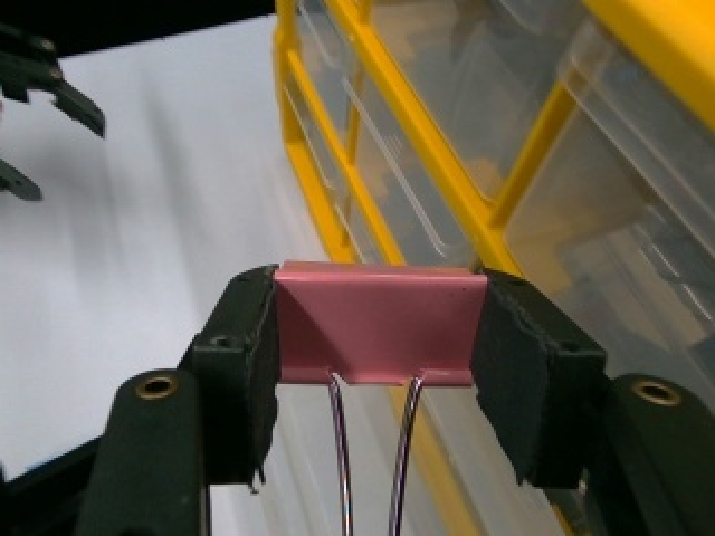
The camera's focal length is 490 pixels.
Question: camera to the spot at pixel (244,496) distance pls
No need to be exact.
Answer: About 12in.

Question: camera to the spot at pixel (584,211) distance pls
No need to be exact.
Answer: About 5in.

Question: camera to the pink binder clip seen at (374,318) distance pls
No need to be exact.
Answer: About 3in.

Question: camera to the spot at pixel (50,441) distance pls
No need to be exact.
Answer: About 13in.

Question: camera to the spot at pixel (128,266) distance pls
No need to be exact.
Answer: About 16in.

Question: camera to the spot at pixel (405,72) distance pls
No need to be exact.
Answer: About 8in.

